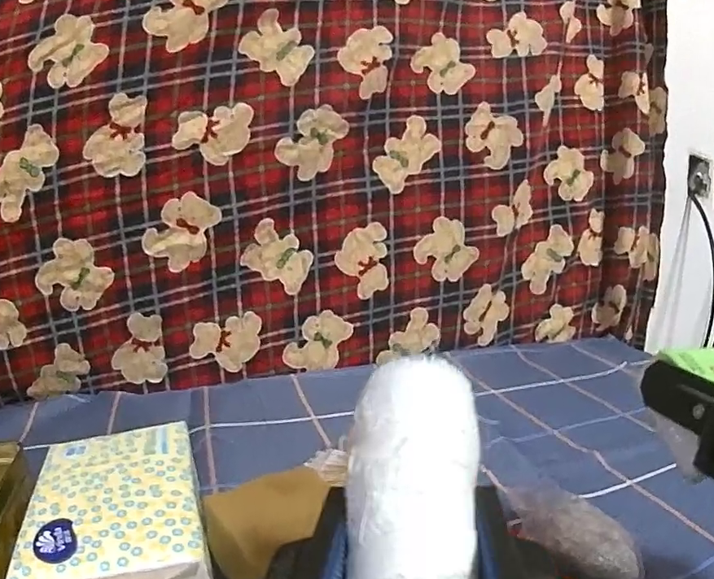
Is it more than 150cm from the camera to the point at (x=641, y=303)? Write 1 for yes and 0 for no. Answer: 0
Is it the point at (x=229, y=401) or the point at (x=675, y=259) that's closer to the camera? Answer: The point at (x=229, y=401).
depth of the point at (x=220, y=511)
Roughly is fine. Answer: 20cm.
